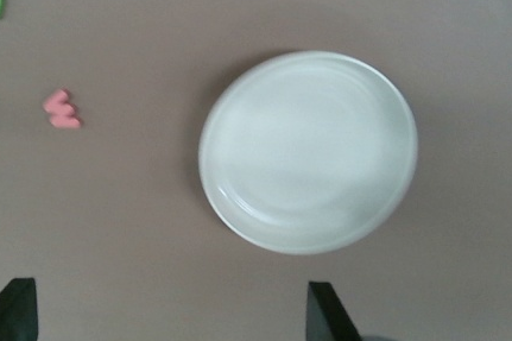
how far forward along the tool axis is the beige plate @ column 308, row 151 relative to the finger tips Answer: 0.277 m along the approach axis.
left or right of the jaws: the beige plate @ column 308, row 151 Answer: My answer: right.
